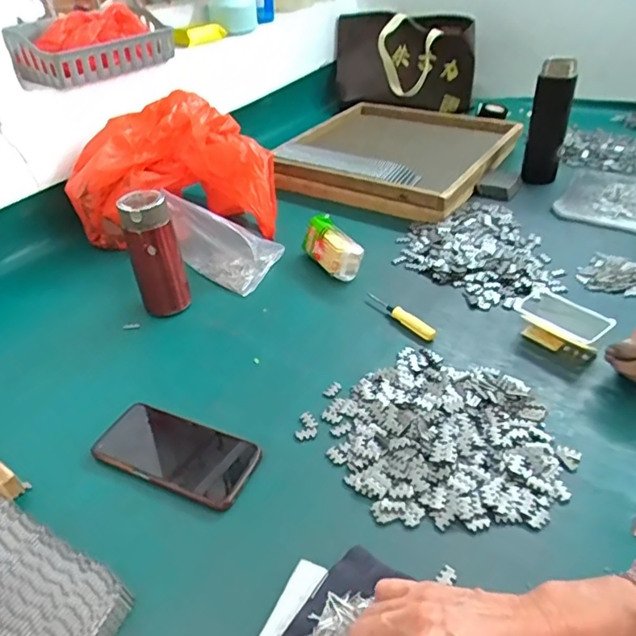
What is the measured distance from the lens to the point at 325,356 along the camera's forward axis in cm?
65.0

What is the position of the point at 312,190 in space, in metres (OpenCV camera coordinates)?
(-0.010, -0.235, 0.977)

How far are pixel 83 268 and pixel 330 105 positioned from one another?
2.533ft

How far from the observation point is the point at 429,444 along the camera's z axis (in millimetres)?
517

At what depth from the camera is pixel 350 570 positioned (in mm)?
420

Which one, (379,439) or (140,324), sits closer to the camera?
(379,439)

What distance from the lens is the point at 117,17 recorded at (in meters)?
0.87

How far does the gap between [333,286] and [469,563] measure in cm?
42.7

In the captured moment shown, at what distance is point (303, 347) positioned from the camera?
2.189ft

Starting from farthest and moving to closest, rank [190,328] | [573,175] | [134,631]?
[573,175] → [190,328] → [134,631]

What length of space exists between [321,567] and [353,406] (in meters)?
0.19

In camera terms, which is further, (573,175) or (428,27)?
(428,27)

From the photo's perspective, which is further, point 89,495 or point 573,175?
point 573,175

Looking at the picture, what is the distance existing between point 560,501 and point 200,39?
1061 mm

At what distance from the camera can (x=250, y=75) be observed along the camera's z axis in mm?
1423

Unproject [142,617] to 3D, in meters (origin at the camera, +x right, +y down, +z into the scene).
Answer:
(-0.136, 0.233, 0.411)

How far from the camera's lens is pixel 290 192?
1.00 metres

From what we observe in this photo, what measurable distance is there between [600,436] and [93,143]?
0.81 m

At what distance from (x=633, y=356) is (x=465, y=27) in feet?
2.93

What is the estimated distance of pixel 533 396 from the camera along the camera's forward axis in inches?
22.26

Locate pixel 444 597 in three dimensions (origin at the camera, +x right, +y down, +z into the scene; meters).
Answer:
(0.079, 0.175, 0.332)

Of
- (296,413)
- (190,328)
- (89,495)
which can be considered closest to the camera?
(89,495)

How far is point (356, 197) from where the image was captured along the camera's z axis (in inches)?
36.65
